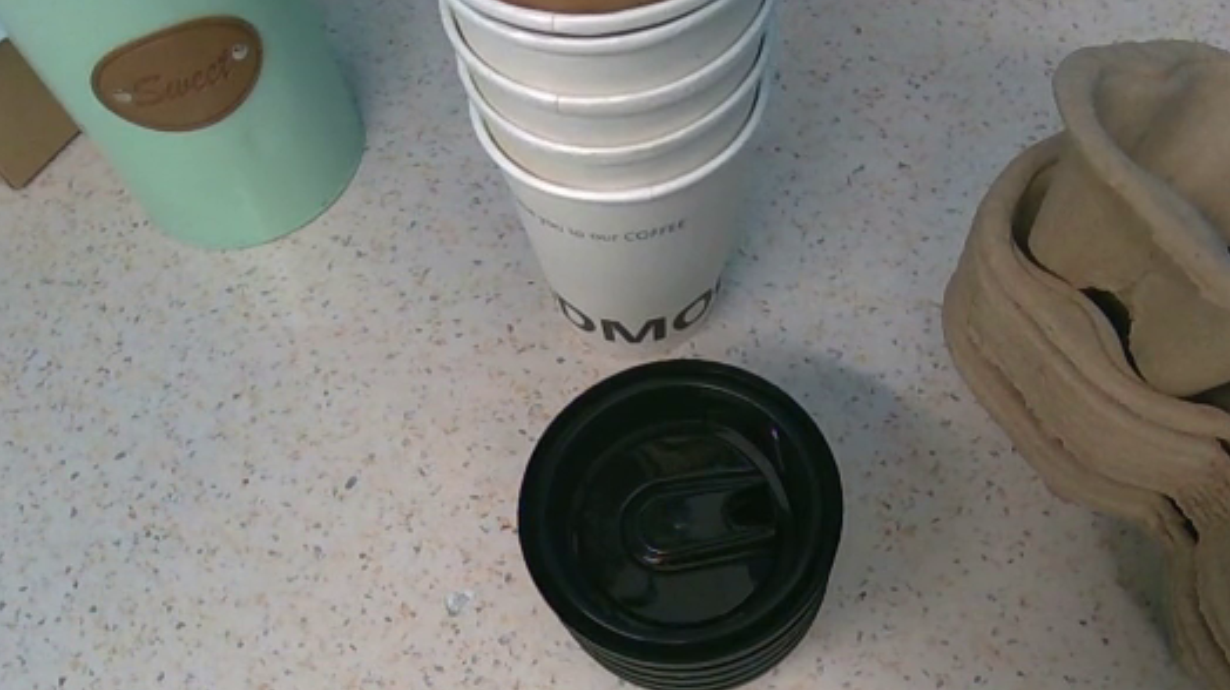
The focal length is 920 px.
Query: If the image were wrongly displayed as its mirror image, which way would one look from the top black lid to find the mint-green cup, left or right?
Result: Right
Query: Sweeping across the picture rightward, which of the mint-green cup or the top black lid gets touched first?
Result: The mint-green cup
